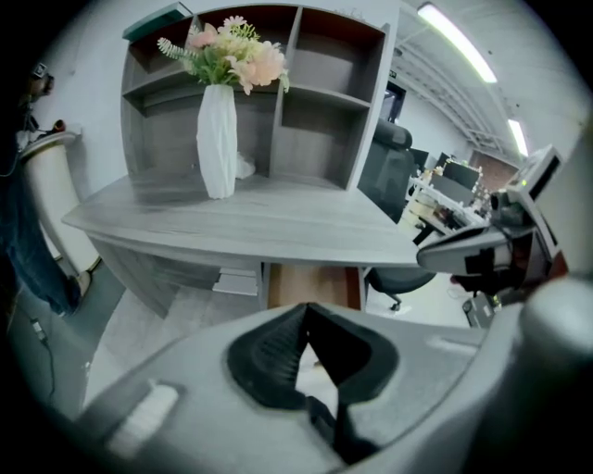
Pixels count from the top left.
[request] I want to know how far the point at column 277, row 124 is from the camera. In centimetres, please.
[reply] 31.8 centimetres
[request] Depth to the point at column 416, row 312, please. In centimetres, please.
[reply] 81.9 centimetres
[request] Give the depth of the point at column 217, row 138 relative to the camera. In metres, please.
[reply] 0.183 metres
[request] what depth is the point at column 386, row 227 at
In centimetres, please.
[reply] 27.3 centimetres
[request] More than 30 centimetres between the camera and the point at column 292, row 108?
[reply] yes
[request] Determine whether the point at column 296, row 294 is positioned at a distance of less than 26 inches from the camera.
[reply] yes
